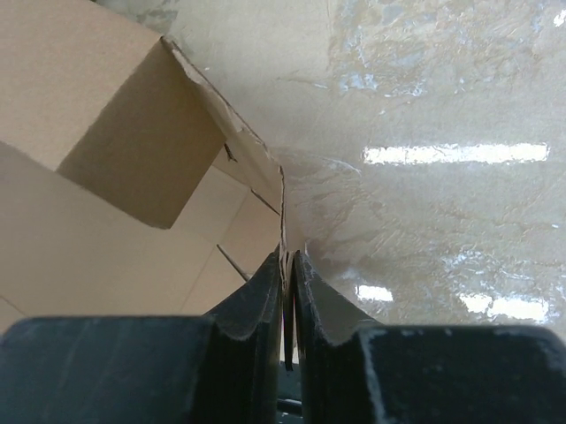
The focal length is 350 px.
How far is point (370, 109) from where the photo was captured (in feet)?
0.861

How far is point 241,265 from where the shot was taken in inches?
11.57

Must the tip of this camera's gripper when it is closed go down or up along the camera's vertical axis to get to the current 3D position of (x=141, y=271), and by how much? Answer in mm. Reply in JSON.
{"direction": "down", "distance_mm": 31}

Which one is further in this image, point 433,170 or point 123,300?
point 123,300

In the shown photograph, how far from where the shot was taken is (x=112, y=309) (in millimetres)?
321

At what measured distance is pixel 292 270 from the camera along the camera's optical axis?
0.124 meters

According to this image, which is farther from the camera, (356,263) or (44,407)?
(356,263)

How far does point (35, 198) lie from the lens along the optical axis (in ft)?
1.118

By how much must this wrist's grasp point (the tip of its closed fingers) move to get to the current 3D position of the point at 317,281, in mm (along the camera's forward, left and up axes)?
(-41, -10, -2)

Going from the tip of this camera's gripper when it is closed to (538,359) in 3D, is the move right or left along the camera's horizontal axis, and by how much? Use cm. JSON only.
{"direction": "right", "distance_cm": 2.4}

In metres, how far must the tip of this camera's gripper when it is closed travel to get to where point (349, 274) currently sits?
0.132

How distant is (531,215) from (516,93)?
8.3 centimetres

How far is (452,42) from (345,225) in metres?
0.151

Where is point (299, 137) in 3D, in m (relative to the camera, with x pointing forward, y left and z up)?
(0.282, -0.008, 0.065)

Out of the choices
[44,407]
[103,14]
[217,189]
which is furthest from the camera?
[217,189]

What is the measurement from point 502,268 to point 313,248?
0.134 metres

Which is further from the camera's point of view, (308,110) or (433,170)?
(308,110)

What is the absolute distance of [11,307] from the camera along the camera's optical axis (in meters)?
0.341

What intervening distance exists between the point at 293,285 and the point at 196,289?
0.203m

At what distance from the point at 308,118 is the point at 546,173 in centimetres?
17.0

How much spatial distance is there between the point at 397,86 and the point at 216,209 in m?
0.175

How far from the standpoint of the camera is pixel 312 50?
278mm

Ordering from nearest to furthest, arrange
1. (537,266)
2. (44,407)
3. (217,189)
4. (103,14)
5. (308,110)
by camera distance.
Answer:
(44,407) → (103,14) → (537,266) → (308,110) → (217,189)

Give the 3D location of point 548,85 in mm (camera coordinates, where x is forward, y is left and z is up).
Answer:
(224, -168, 86)

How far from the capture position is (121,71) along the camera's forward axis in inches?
4.67

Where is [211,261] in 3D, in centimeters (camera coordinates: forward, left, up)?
(30.0, 6.7, -3.8)

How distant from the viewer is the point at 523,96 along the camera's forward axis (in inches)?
8.99
